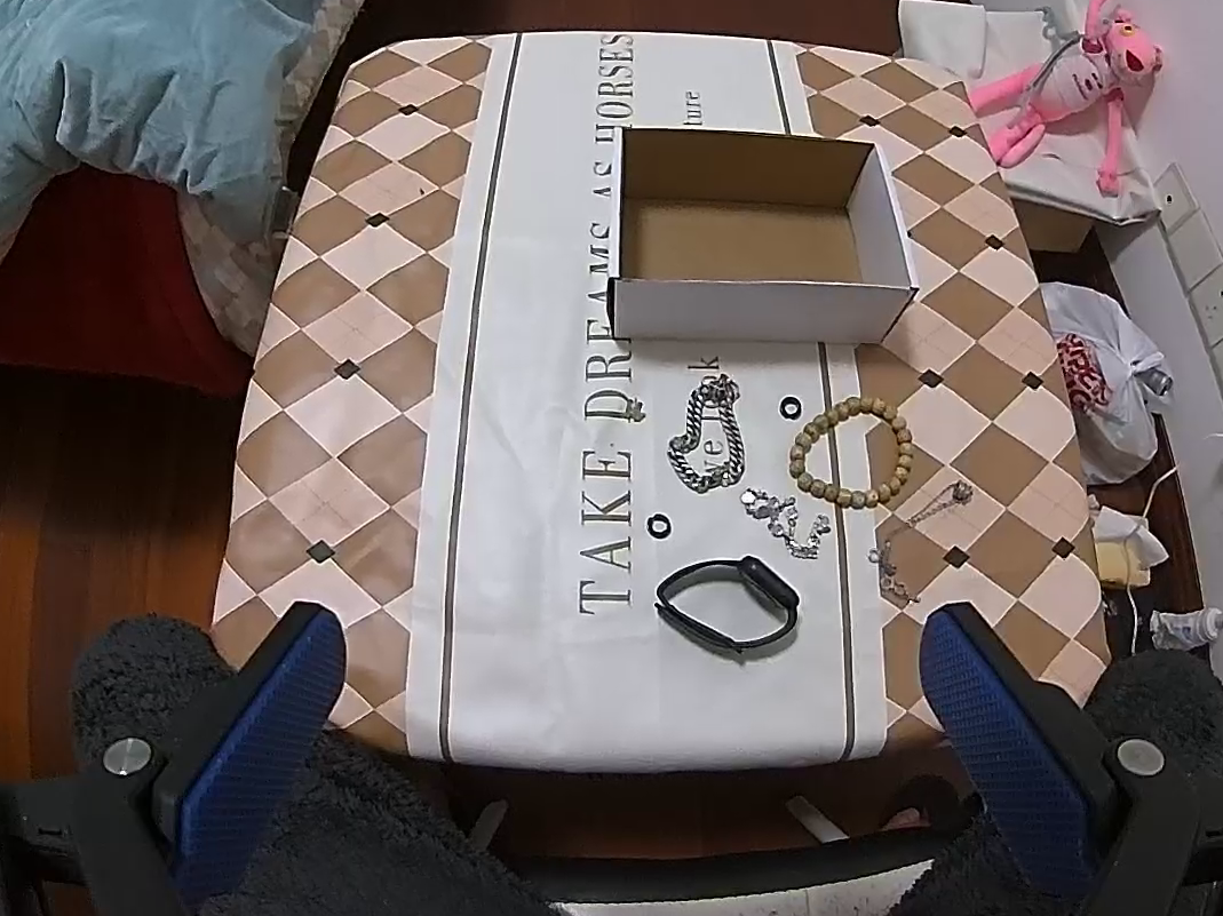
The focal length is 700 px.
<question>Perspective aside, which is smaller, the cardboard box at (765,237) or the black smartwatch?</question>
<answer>black smartwatch</answer>
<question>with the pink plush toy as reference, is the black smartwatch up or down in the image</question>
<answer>down</answer>
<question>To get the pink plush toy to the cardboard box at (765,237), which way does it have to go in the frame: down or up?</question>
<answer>down</answer>
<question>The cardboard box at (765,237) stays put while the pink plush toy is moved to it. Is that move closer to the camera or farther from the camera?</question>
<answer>closer</answer>
